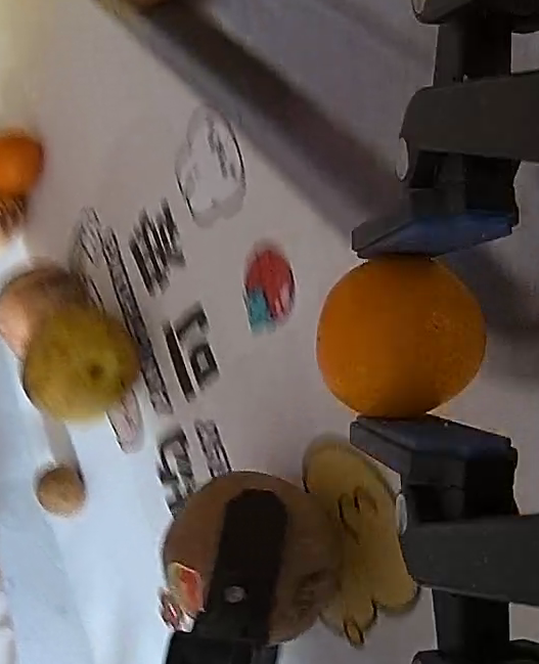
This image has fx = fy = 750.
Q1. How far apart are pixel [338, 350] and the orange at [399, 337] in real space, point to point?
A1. 0.5 inches

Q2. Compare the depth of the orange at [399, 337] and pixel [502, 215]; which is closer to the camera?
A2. pixel [502, 215]

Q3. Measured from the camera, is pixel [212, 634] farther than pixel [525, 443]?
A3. nope

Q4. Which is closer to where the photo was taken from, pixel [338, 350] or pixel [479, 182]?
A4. pixel [479, 182]

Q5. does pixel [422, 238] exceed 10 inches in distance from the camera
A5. nope

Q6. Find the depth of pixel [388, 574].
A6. 9.3 inches

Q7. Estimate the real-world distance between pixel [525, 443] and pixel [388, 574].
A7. 2.8 inches

